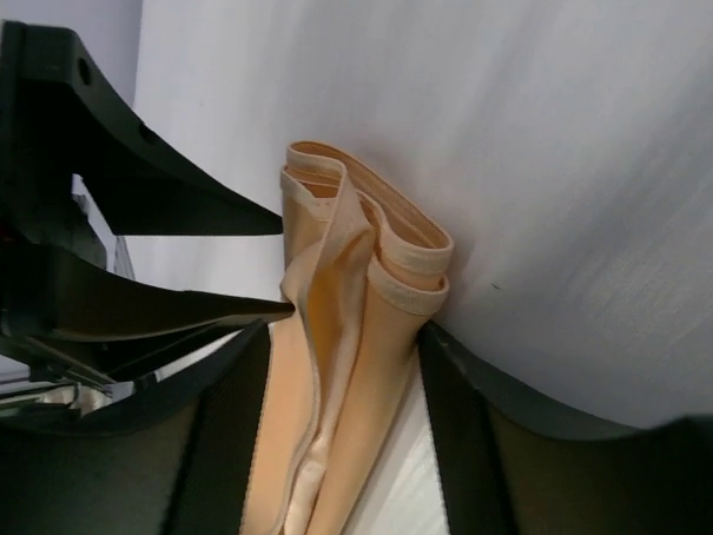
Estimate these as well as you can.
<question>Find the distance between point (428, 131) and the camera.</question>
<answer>5.7 inches</answer>
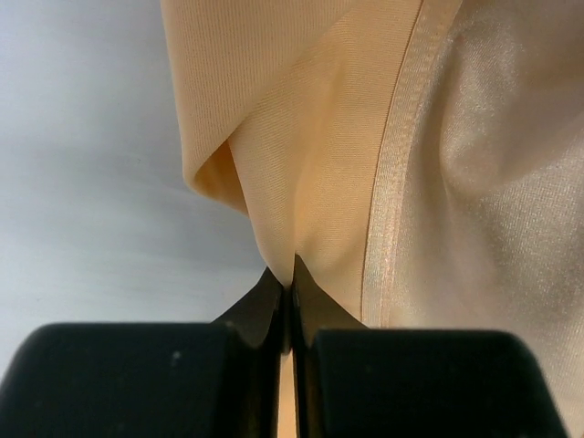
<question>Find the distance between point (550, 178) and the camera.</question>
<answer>5.5 inches</answer>
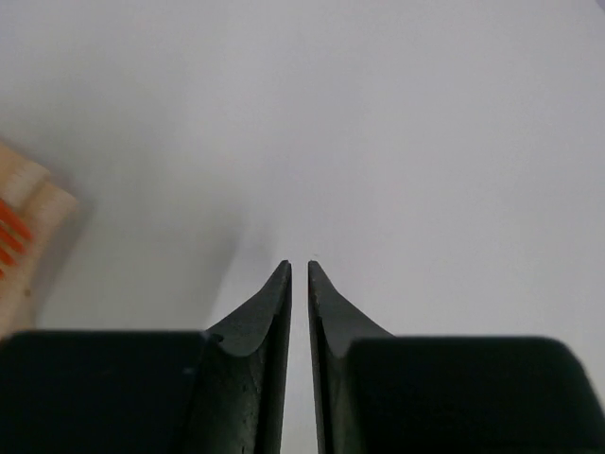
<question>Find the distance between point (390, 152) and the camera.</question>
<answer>9.2 inches</answer>
